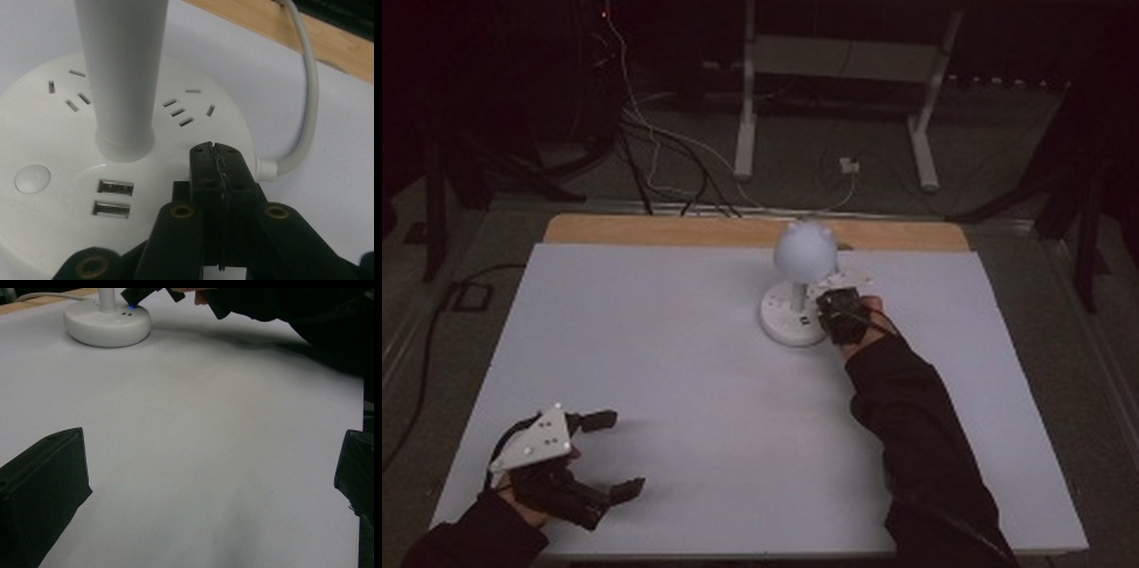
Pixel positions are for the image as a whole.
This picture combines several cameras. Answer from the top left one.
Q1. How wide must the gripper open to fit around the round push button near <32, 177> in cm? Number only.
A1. 1.2

